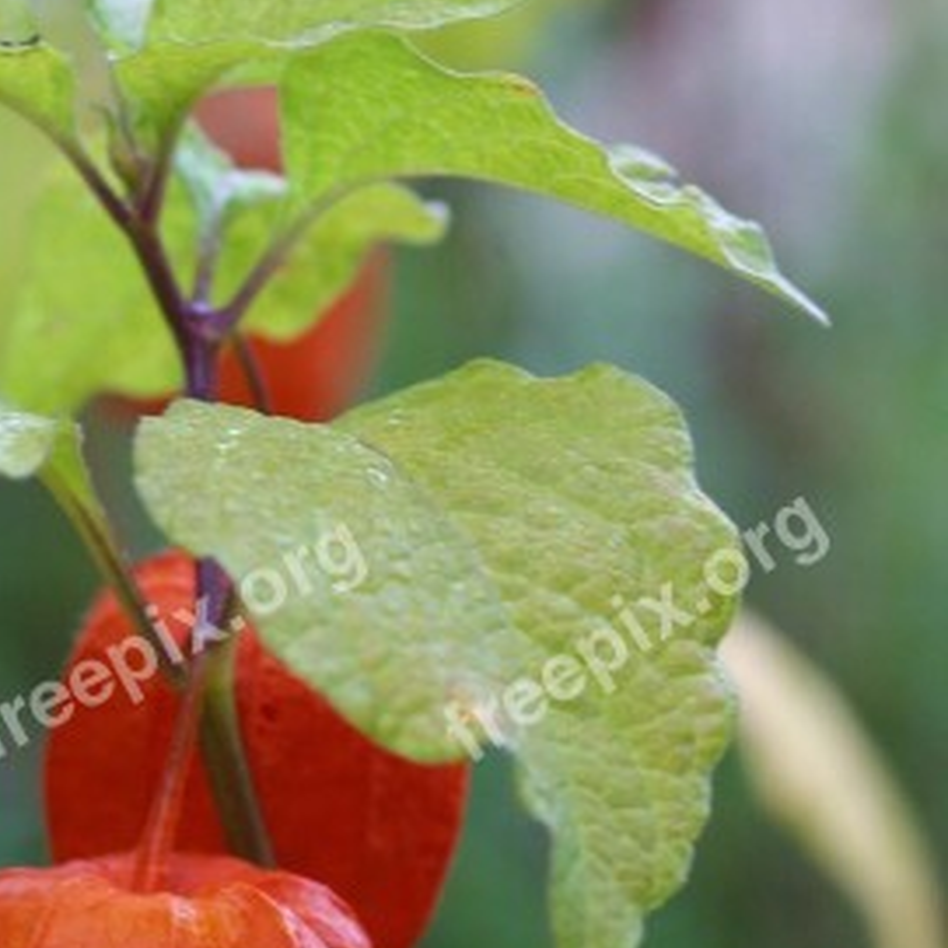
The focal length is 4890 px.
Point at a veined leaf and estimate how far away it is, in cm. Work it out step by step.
Location: (501, 603)
Opposite edges: (222, 407), (704, 820)
Size in the image = √((704 − 222)² + (820 − 407)²) = 635 px
Actual size ≈ 5.0 cm
Distance = focal length × actual size / size in the image = 4890 × 5.0 / 635 = 38.5 cm
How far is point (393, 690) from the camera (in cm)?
36.8
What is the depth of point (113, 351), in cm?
49.5
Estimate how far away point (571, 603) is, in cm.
38.5
